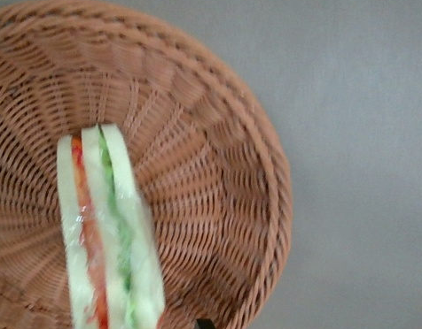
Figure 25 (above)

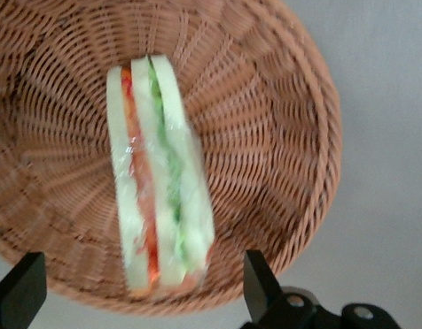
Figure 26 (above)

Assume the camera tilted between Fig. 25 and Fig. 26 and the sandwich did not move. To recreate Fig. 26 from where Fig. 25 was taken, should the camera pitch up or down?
down
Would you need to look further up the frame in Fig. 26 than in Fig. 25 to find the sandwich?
yes
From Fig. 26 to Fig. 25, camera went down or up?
up
